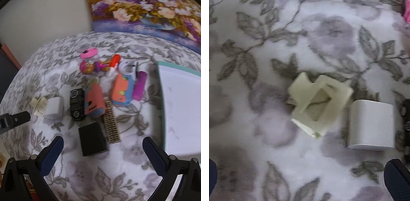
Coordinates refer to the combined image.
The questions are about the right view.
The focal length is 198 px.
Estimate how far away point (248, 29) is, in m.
0.215
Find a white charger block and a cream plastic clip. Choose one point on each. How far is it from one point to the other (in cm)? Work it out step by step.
White charger block: at (370, 129), depth ~ 16.4 cm
Cream plastic clip: at (319, 104), depth ~ 17.4 cm
Difference in the image plane ~ 4.9 cm
Depth difference = 17.4 - 16.4 = 1.0 cm
Total distance = sqrt(difference in the image plane**2 + depth difference**2) = sqrt(4.9**2 + 1.0**2) = 5.0 cm
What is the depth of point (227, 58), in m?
0.201
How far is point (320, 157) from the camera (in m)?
0.177
